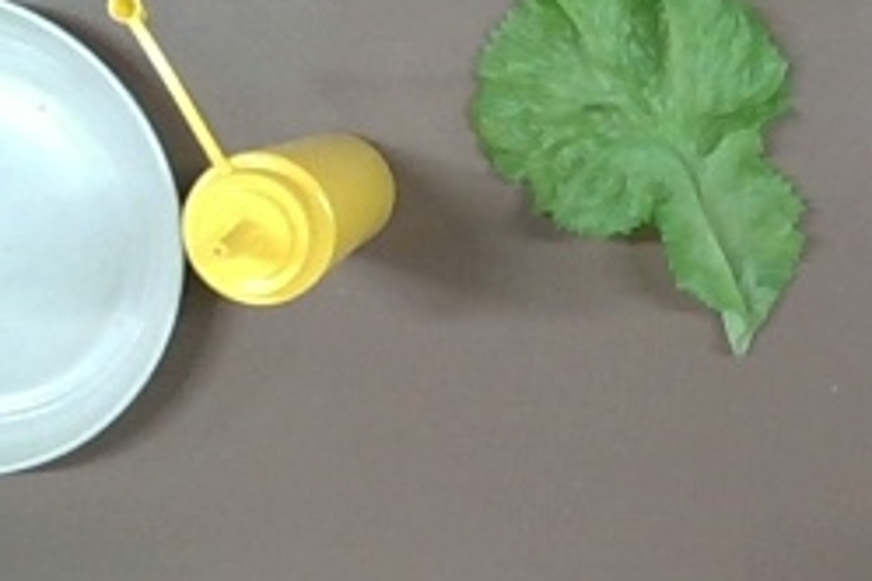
With the gripper at the image centre, which of its sides is more likely to bump the leaf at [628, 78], right or left?
right

Suppose a toy car drives from the leaf straight to the photo's right side. Does it have to cross the middle of the photo?
no

